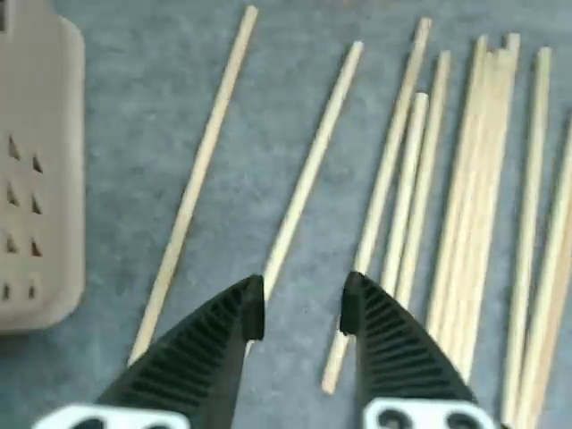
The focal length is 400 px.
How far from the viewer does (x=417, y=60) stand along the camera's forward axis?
22.4 cm

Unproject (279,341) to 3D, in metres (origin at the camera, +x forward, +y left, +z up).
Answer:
(0.183, 0.008, -0.058)

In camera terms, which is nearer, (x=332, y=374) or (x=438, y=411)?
(x=438, y=411)

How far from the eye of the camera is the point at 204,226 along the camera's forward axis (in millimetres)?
196

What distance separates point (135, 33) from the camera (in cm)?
22.3

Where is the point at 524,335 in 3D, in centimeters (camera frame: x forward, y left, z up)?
(19.3, -10.8, -5.8)

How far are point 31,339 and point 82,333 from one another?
2.2cm

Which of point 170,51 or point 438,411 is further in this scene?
point 170,51

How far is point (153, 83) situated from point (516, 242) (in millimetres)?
205

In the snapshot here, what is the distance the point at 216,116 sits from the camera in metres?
0.209

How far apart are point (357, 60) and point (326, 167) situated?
0.214 feet

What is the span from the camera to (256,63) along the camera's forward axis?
0.731ft

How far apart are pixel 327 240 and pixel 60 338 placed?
12.7 cm

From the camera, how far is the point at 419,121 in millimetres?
214

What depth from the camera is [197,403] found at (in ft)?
0.269

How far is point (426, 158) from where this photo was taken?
210 millimetres

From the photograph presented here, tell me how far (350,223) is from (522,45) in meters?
0.152

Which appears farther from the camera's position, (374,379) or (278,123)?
(278,123)

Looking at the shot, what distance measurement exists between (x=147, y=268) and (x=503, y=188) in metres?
0.184

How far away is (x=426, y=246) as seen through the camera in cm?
20.2

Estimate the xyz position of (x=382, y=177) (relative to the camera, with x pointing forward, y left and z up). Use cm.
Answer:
(20.6, -4.4, 1.9)
